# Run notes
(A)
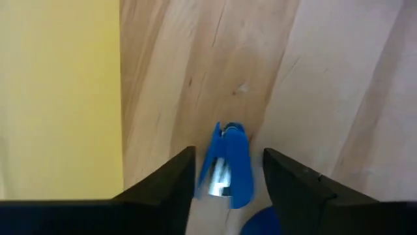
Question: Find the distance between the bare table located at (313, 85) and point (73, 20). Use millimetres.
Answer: Roughly 120 mm.

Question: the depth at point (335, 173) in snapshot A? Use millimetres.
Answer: Roughly 117 mm.

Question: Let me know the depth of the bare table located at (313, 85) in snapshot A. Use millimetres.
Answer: Roughly 106 mm.

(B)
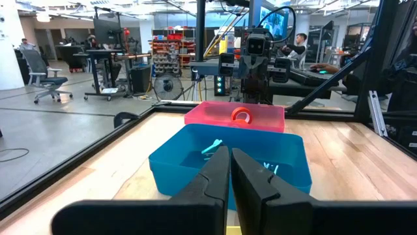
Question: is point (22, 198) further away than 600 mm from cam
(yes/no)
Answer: No.

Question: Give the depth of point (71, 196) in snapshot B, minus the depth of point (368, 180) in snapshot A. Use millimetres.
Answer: 198 mm.

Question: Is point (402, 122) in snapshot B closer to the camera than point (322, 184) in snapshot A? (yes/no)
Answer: No.

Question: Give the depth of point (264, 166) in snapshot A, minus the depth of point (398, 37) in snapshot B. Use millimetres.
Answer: -481 mm.

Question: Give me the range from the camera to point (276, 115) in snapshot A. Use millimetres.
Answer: Roughly 110 mm.

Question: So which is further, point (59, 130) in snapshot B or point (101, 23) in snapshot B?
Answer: Point (101, 23) in snapshot B.

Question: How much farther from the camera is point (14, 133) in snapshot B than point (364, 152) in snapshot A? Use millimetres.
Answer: 2164 mm.

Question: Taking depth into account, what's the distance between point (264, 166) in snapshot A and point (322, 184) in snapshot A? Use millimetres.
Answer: Roughly 37 mm.

